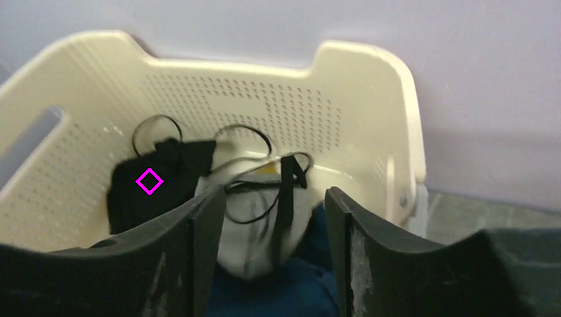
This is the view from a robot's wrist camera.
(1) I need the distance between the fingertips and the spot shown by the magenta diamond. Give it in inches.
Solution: 11.2 inches
